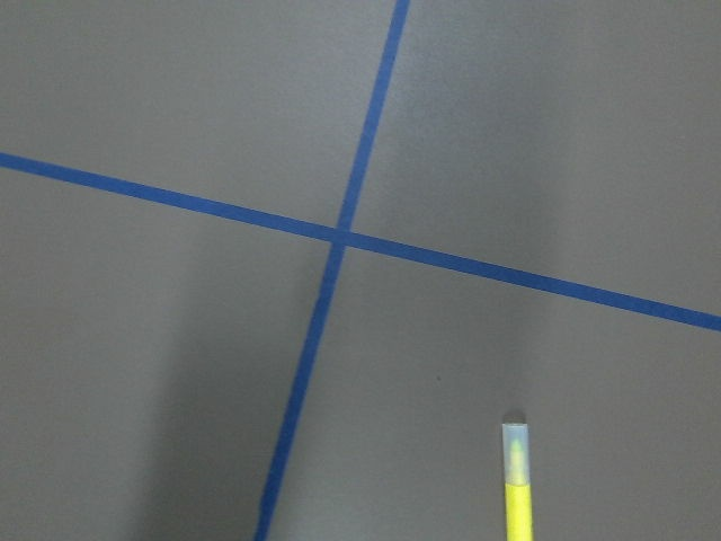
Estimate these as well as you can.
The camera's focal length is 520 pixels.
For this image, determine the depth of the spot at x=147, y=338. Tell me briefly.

I'd estimate 33.9 cm.

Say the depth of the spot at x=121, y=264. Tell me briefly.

Close to 34.7 cm.

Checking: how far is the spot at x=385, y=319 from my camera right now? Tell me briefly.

It's 34.2 cm away.

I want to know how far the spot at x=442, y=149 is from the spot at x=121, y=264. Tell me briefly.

I'd say 23.2 cm.

